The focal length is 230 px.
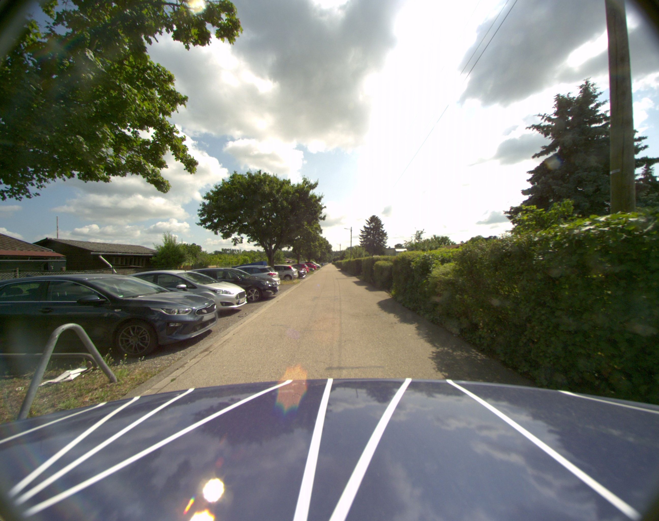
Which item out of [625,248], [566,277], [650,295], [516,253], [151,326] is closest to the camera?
[650,295]

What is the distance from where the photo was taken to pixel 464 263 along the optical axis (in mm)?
4075

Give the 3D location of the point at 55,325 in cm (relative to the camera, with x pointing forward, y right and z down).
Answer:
(381, -454, 103)

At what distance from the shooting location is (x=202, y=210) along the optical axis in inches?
625

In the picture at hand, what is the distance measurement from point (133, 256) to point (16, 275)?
6.08 meters

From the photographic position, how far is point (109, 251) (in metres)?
12.5

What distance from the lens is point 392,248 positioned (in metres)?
23.5

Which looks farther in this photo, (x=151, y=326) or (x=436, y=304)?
(x=436, y=304)

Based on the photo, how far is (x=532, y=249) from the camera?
2726 millimetres

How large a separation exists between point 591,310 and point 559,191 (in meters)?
17.5

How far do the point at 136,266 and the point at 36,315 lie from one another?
471 inches

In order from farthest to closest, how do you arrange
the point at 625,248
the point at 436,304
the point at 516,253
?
the point at 436,304 → the point at 516,253 → the point at 625,248

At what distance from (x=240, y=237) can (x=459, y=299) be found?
61.0 feet

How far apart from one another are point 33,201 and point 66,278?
8.48 metres

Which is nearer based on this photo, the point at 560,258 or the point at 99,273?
the point at 560,258

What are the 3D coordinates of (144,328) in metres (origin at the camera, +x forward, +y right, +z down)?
(3.89, -3.12, 1.09)

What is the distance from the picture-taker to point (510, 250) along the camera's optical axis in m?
3.21

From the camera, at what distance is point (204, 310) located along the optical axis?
487cm

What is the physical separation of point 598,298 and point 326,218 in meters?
14.6

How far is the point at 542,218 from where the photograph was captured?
3.88 m

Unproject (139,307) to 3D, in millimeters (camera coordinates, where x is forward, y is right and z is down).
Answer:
(4279, -3527, 820)

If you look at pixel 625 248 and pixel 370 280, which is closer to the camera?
pixel 625 248

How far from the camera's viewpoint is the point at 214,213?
15751 mm
